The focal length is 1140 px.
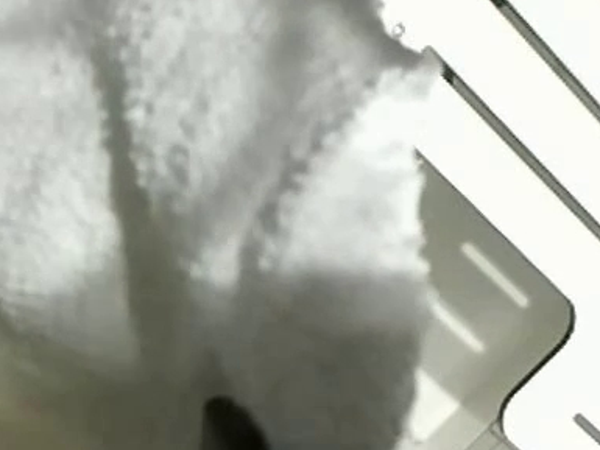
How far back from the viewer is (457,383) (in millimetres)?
1984

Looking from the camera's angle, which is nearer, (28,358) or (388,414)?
(388,414)

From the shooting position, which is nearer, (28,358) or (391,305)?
(391,305)

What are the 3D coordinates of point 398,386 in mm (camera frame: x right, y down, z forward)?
(12, 20, 141)

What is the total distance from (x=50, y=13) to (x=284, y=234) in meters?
0.054

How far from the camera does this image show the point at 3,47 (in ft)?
0.561

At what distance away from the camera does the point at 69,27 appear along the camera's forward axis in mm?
169

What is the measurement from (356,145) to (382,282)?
0.018 metres

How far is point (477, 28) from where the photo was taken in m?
1.383

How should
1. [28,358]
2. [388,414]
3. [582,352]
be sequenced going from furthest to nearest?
[582,352], [28,358], [388,414]

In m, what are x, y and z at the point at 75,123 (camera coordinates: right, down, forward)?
(-0.032, -0.015, 0.166)

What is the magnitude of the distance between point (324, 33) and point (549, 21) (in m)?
1.306

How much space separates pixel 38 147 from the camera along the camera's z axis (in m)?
0.167

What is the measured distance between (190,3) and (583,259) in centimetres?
141.0

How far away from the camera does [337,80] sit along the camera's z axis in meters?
0.152

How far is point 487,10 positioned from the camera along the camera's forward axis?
1381 millimetres

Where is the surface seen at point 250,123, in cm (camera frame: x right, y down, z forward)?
(-0.7, -1.3, 15.5)

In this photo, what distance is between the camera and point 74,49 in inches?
6.60

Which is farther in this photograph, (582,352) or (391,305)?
(582,352)

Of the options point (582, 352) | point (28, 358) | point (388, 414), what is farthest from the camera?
point (582, 352)

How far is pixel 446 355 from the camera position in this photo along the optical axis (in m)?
2.021

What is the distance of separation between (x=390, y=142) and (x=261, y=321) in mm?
27

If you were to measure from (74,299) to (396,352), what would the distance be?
5.0cm
